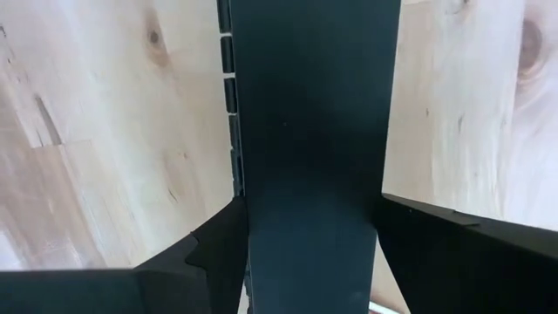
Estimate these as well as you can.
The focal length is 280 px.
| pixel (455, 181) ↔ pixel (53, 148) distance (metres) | 0.230 |
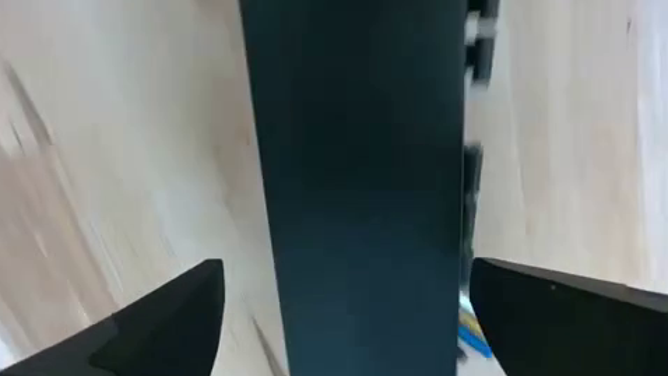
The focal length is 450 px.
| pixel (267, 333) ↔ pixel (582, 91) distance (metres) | 0.150 |
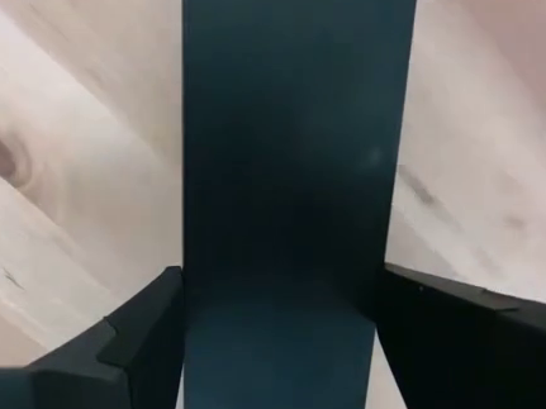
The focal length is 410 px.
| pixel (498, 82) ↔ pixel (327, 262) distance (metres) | 0.097 |
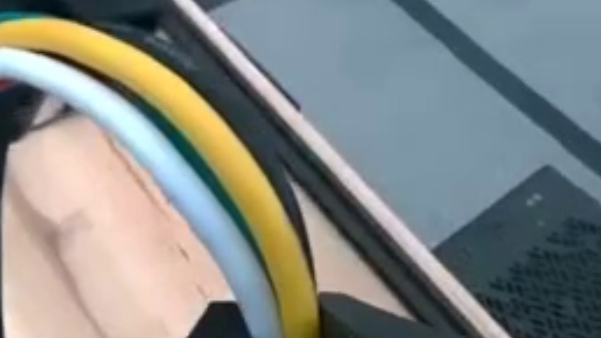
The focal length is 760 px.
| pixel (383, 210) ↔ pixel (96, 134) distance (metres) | 0.236 |
